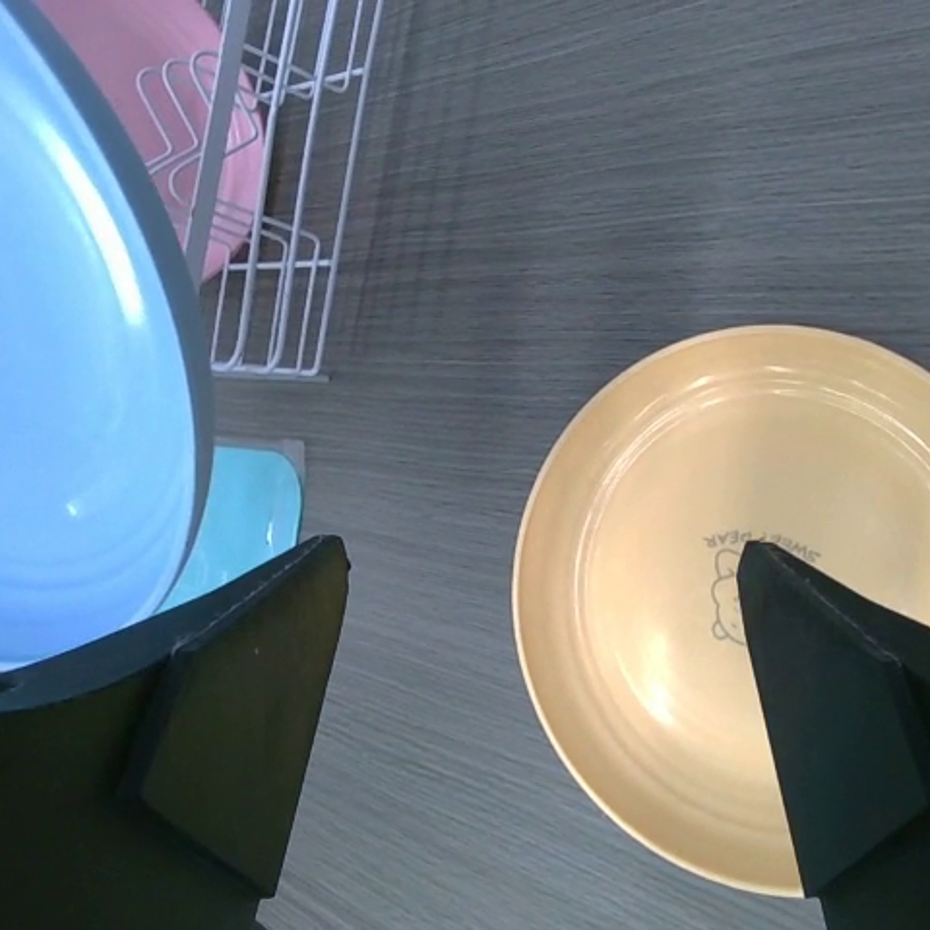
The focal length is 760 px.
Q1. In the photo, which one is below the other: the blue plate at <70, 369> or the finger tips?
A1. the finger tips

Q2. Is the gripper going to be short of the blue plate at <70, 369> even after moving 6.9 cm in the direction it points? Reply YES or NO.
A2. NO

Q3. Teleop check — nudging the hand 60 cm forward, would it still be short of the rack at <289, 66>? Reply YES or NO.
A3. NO

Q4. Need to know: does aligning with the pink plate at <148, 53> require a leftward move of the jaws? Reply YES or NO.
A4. YES

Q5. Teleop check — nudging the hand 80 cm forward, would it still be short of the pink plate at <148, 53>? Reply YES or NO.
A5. NO

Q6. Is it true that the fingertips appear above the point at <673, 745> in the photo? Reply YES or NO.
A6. YES

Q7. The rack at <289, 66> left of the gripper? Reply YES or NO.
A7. YES

